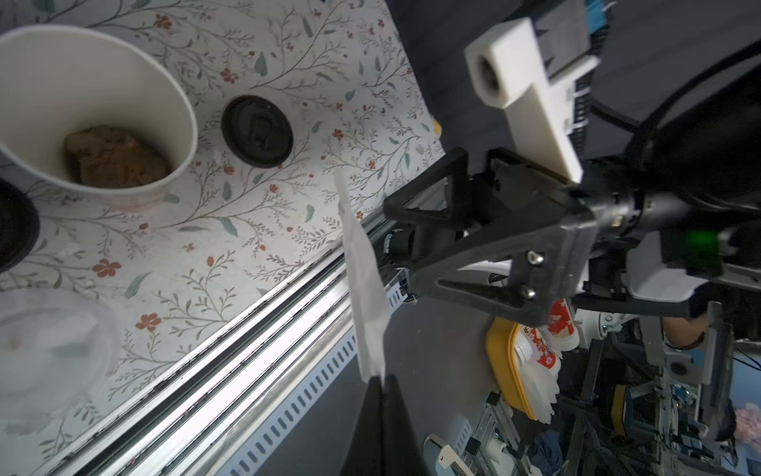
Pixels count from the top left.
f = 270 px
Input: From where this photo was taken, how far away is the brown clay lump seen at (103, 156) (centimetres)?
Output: 21.0
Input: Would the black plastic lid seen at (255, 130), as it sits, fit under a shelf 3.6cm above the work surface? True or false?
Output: true
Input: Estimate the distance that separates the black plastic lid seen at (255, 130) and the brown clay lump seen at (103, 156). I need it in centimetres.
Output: 16.2
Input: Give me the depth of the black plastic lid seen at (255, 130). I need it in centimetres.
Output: 34.4
